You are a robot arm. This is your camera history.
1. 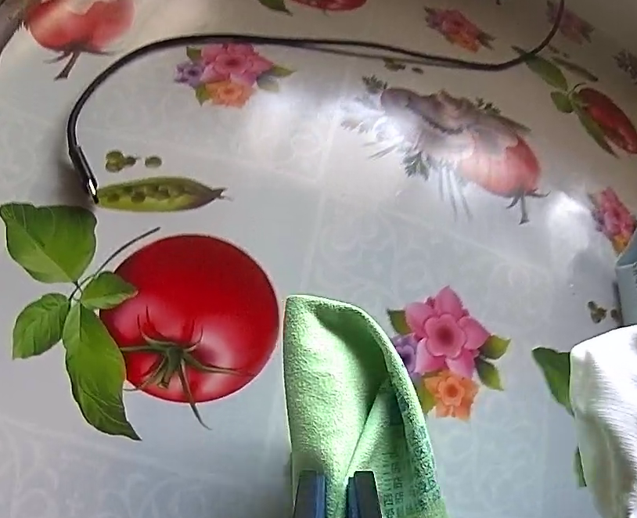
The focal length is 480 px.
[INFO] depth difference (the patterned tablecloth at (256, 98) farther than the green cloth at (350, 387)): 0.102 m
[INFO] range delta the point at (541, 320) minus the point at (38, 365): 0.062 m
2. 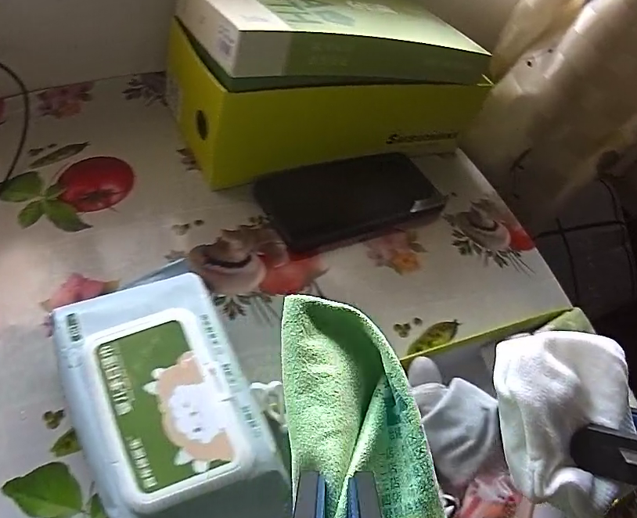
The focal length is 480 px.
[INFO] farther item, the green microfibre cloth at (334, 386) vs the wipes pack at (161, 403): the wipes pack
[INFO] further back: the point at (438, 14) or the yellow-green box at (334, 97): the point at (438, 14)
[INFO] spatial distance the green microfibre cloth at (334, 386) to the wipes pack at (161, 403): 0.115 m
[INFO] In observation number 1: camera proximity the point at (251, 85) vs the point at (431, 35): the point at (251, 85)
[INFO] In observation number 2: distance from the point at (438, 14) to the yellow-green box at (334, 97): 0.261 m
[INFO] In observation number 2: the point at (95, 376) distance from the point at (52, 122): 0.316 m
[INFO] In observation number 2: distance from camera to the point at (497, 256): 0.428 m
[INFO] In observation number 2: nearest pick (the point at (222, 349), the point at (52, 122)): the point at (222, 349)
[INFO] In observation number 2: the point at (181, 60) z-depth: 0.383 m
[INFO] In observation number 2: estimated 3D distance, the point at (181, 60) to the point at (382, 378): 0.353 m
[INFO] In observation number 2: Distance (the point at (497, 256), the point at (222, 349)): 0.289 m
